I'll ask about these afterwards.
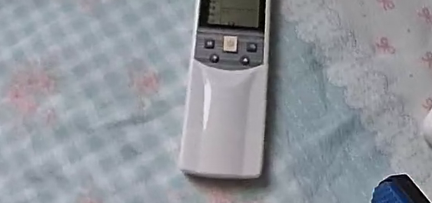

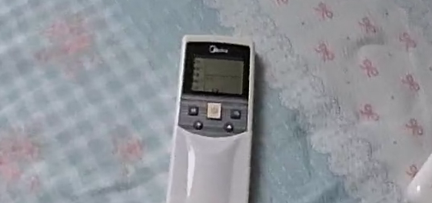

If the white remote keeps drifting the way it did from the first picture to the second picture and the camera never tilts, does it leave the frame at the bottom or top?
Bottom.
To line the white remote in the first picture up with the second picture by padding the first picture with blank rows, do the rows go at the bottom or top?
Top.
